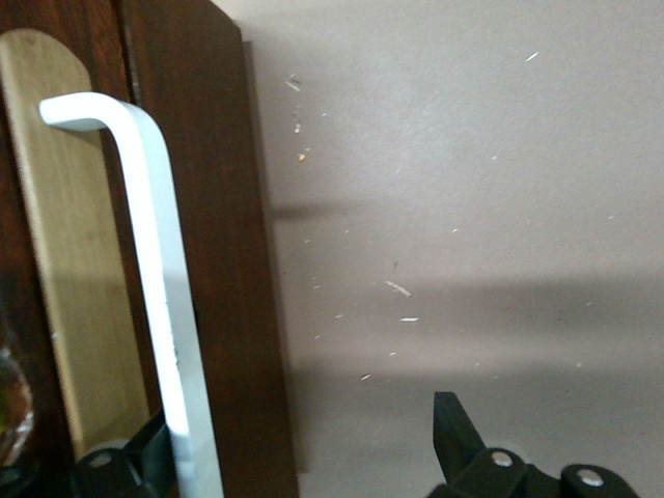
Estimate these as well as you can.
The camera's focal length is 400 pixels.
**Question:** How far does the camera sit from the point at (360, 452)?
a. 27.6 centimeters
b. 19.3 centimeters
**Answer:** a.

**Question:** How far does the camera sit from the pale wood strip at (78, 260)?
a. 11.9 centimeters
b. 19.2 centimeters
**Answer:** a.

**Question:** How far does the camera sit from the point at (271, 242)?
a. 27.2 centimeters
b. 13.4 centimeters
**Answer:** a.

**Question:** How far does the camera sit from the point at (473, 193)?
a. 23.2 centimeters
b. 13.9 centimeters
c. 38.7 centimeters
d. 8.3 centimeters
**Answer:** a.

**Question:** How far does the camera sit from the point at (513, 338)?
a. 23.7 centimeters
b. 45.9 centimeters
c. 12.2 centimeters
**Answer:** a.

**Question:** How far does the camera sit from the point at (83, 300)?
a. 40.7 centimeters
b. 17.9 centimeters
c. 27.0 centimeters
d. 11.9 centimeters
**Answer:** d.

